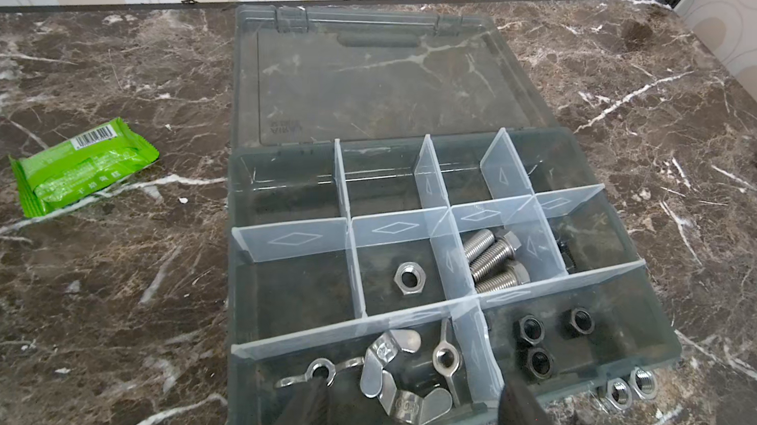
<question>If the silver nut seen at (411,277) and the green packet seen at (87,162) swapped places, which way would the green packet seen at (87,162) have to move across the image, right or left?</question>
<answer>right</answer>
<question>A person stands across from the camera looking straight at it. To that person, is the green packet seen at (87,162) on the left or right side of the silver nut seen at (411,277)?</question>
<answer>right</answer>
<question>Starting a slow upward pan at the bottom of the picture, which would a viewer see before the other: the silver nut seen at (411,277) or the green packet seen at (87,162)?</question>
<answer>the silver nut</answer>
